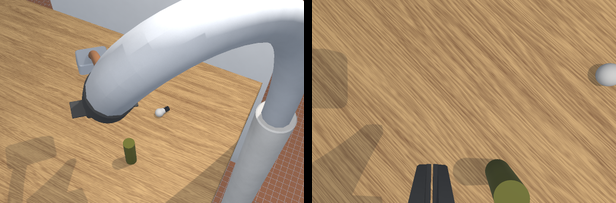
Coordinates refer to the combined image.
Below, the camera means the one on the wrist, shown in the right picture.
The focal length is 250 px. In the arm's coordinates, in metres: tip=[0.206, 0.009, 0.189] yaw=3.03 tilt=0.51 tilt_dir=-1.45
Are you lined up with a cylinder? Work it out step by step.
Cylinder: pixel (505, 183)
Where the gripper would land: (450, 135)
Gap right in the picture ≈ 0.041 m
Gap up in the picture ≈ -0.023 m
Picture right, in the arm's axes = (cos(yaw), sin(yaw)) = (cos(3.03), sin(3.03)) = (-0.994, 0.111)
Picture up, in the arm's axes = (-sin(yaw), cos(yaw)) = (-0.111, -0.994)
Move = gap right × picture right + gap up × picture up = 0.041 × (-0.994, 0.111) + (-0.023) × (-0.111, -0.994) = (-0.038, 0.027) m
New position = tip + move = (0.206, 0.009) + (-0.038, 0.027) = (0.168, 0.036) m
Distance to move = √((-0.038)² + 0.027²) = 0.047 m
Lined up (within 0.02 m)? 0.047 ≥ 0.02, so no
